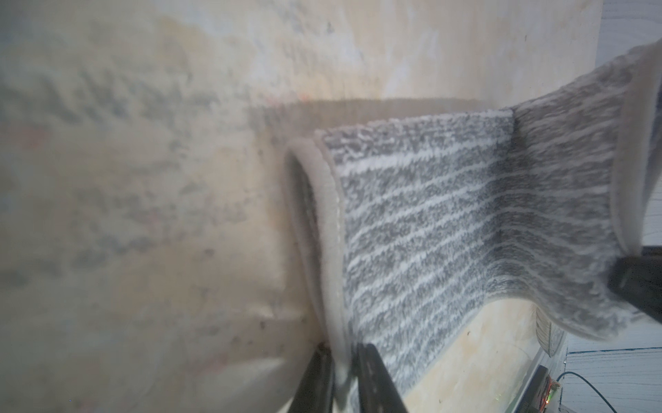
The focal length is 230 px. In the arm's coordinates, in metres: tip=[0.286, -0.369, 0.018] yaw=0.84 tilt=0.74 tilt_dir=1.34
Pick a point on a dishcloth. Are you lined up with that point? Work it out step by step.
Dishcloth: pixel (430, 221)
Going straight down, the gripper lands at: (334, 341)
Error right in the image ≈ 0.039 m
Error up in the image ≈ 0.045 m
Image right, in the arm's axes = (cos(yaw), sin(yaw)) = (cos(0.84), sin(0.84)) = (0.667, 0.745)
Image up, in the arm's axes = (-sin(yaw), cos(yaw)) = (-0.745, 0.667)
Move = error right × image right + error up × image up = 0.039 × (0.667, 0.745) + 0.045 × (-0.745, 0.667) = (-0.008, 0.059) m
Goal = tip + move = (0.286, -0.369) + (-0.008, 0.059) = (0.278, -0.310) m
Length of the move = √((-0.008)² + 0.059²) = 0.060 m
Lined up (within 0.02 m)? 0.060 ≥ 0.02, so no
